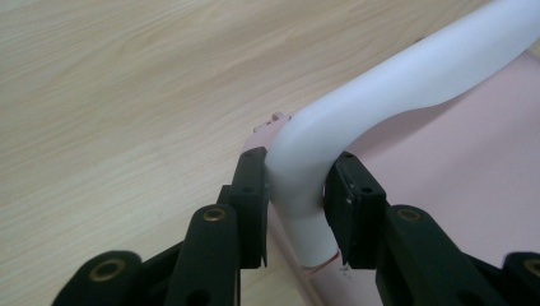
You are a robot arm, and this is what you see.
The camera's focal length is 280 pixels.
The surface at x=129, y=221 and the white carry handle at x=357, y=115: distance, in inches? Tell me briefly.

Around 10.6 inches, point to point.

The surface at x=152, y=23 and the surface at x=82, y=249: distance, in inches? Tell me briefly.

Around 10.2 inches, point to point.

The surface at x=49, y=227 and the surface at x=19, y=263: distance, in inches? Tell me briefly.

Around 1.5 inches, point to point.

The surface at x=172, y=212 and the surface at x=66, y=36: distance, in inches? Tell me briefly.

Around 9.1 inches, point to point.

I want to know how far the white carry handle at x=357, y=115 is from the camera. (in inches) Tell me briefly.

Approximately 3.7 inches.

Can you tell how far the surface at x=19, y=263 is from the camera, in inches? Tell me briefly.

Roughly 10.4 inches.

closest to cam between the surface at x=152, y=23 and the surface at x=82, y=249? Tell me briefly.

the surface at x=82, y=249

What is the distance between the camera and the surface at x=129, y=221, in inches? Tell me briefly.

Looks like 11.1 inches.

